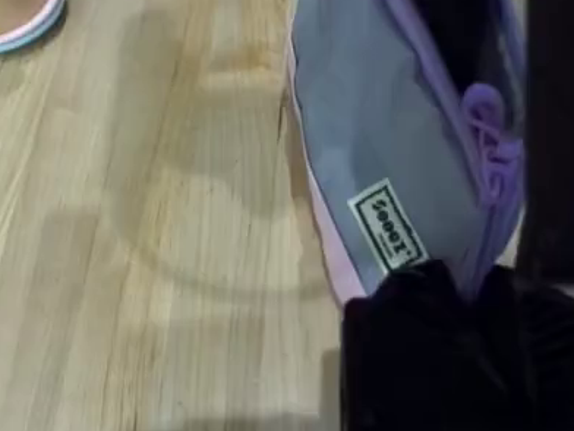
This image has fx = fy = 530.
When you look at this picture and think about how far things are from the camera, which would you say is nearer, point [379, 191] or point [158, 43]?
A: point [158, 43]
B: point [379, 191]
-> B
What depth does the camera see point [371, 282] at?
A: 0.224 m
B: 0.139 m
C: 0.361 m
-> A
Please compute the straight-line distance between point [76, 304] and point [30, 351].
A: 0.029 m
B: 0.009 m
C: 0.016 m
D: 0.005 m
-> A
Do you think point [358, 145] or point [76, 304] is closer to the camera?
A: point [76, 304]
B: point [358, 145]
-> B
